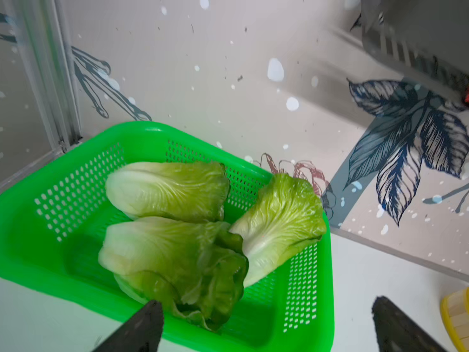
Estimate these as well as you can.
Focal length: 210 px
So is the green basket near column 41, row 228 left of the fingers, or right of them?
left
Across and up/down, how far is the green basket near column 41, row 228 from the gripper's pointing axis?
26.1 cm left and 6.5 cm down
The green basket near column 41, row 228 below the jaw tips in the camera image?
no
